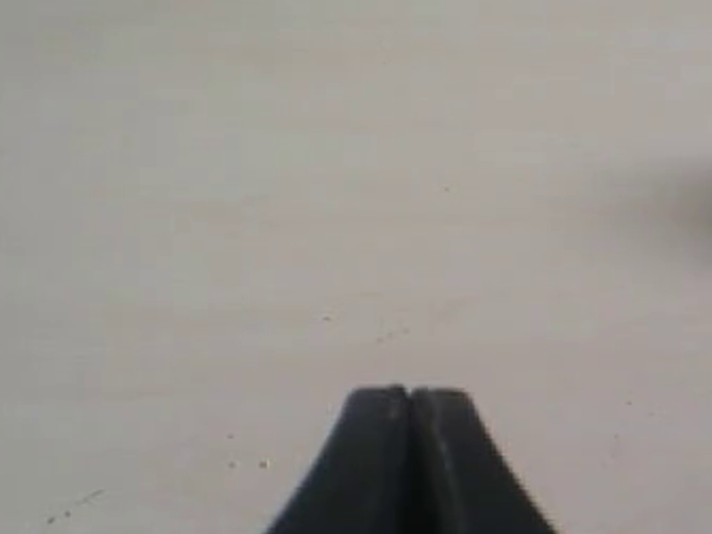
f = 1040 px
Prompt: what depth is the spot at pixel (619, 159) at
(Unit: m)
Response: Around 0.465 m.

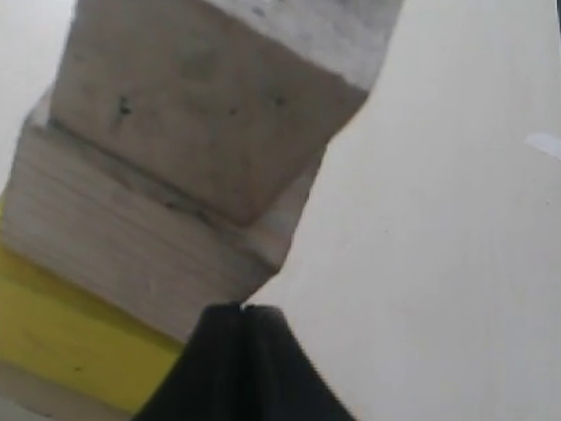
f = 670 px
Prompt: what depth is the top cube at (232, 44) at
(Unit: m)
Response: Around 0.082 m.

